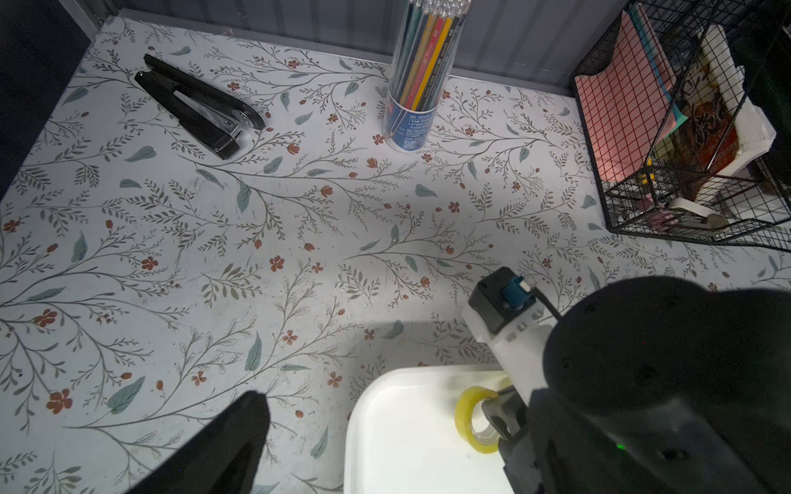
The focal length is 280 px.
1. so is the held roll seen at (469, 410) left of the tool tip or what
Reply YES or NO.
NO
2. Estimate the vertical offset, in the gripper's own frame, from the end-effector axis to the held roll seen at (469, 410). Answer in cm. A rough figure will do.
down: 14 cm
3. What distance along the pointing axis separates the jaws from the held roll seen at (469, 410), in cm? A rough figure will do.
9 cm
